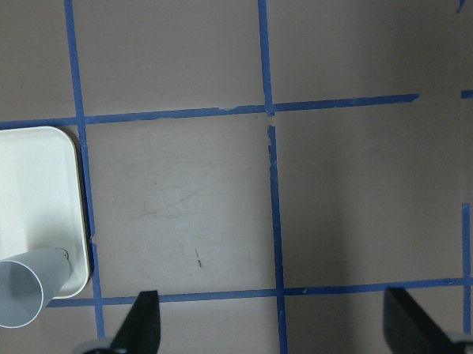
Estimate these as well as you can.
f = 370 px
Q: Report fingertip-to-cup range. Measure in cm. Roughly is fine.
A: 41 cm.
